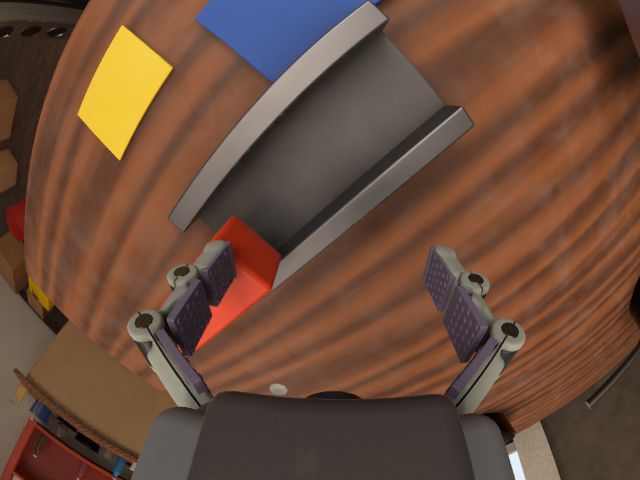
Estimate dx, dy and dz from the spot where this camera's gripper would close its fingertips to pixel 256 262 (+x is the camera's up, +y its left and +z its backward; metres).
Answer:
(-0.002, 0.042, -0.015)

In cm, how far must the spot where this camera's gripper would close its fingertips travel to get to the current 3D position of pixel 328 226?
4.0

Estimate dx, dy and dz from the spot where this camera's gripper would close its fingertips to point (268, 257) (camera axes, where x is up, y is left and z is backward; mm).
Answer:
(0, 38, -28)

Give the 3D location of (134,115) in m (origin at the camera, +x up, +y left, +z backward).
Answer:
(0.105, 0.156, -0.170)

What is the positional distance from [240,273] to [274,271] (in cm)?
2.5

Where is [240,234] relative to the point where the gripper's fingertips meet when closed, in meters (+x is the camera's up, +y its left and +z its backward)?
(0.014, 0.054, -0.020)

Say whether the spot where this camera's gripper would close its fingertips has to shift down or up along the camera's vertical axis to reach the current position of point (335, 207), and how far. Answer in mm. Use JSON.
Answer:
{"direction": "up", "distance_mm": 32}

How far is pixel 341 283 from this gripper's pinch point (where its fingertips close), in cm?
11.0

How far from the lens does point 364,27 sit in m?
0.114

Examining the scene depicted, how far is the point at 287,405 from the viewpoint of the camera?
27mm

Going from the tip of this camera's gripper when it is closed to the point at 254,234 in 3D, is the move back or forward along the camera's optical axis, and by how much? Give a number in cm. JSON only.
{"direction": "forward", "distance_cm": 3.2}

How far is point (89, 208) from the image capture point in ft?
0.712

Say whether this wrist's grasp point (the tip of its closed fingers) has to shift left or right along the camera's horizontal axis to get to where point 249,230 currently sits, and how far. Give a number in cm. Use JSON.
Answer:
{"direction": "left", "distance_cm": 5.1}

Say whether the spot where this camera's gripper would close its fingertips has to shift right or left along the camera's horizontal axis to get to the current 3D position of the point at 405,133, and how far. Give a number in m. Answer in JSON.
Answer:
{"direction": "right", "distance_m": 0.054}

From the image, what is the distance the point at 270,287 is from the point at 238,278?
0.76 inches

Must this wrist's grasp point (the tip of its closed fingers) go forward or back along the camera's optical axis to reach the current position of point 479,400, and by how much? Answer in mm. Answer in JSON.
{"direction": "back", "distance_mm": 77}

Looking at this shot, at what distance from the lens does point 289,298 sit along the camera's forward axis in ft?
0.841

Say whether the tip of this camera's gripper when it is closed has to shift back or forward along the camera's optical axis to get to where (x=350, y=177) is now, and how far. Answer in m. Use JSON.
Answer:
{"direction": "forward", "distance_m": 0.047}

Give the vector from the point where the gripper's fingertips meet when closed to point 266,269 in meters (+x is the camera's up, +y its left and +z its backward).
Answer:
(-0.007, 0.037, -0.018)

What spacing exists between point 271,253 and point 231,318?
2.00 inches
